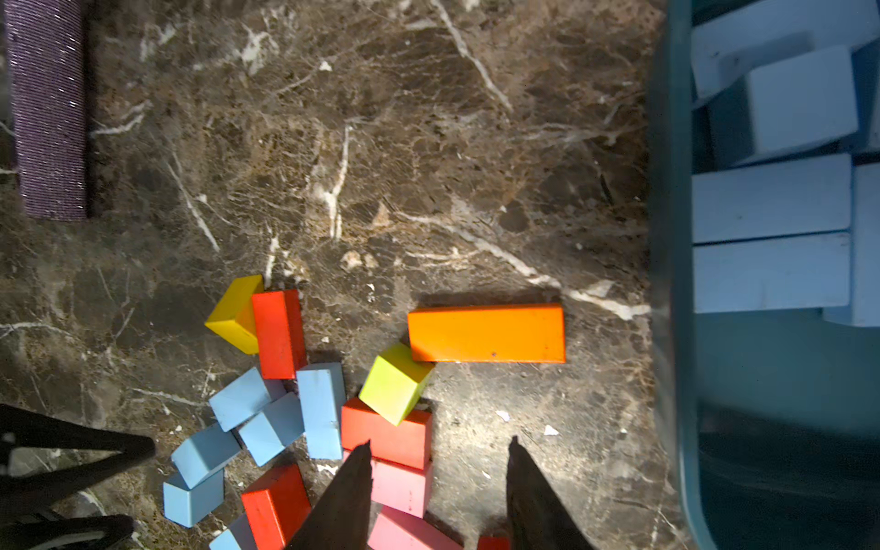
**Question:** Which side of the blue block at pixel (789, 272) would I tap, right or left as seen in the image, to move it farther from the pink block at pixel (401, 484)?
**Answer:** left

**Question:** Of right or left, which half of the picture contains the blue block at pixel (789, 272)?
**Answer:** right

